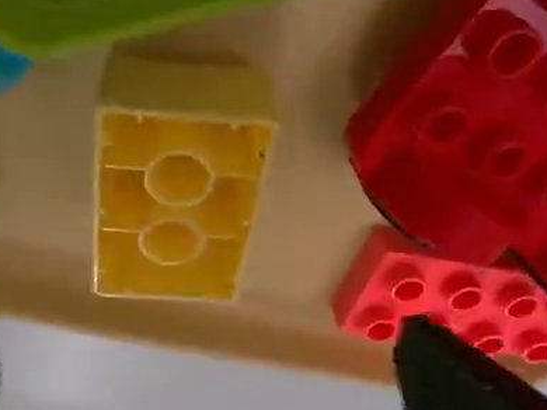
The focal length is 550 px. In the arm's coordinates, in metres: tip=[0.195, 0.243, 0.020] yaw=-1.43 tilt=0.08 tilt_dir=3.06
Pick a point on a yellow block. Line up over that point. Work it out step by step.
Yellow block: pixel (174, 207)
Going straight down, the gripper lands at: (198, 260)
Gap right in the image: about -0.004 m
Gap up in the image: about 0.014 m
Image right, in the arm's axes = (cos(yaw), sin(yaw)) = (cos(-1.43), sin(-1.43)) = (0.140, -0.990)
Image up, in the arm's axes = (-sin(yaw), cos(yaw)) = (0.990, 0.140)
Move = gap right * image right + gap up * image up = -0.004 * (0.140, -0.990) + 0.014 * (0.990, 0.140) = (0.013, 0.006) m
New position = tip + move = (0.195, 0.243) + (0.013, 0.006) = (0.208, 0.249) m
Length of the move = sqrt(0.013^2 + 0.006^2) = 0.014 m
Already lined up (within 0.02 m)? 0.014 < 0.02, so yes
